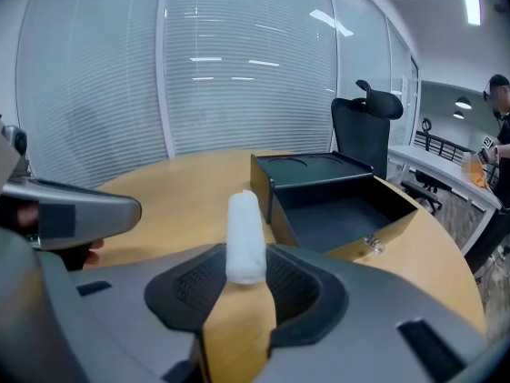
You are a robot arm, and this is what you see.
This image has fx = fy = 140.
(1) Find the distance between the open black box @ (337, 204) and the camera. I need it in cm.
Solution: 23.9 centimeters
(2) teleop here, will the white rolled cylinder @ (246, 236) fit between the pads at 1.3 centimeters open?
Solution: No
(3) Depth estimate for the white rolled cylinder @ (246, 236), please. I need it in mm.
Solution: 112 millimeters
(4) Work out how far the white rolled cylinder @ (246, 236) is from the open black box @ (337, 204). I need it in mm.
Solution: 222 millimeters
